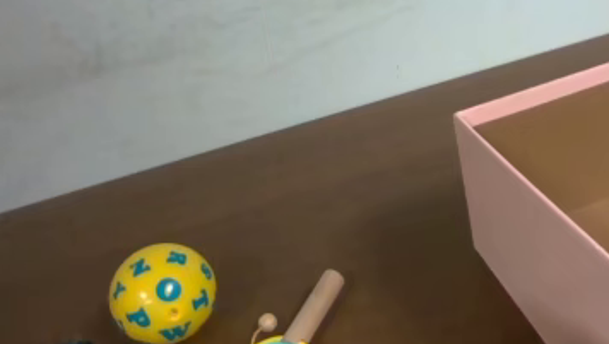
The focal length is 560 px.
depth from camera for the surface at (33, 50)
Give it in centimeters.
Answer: Approximately 57.3 centimeters.
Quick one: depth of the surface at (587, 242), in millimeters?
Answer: 204 millimeters.
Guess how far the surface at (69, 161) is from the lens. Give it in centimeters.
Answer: About 62.7 centimeters.
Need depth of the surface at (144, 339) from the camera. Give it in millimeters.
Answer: I'd estimate 350 millimeters.
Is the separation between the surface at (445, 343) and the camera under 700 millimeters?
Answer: yes
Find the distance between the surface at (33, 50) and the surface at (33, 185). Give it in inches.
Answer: Roughly 5.9 inches in a straight line.
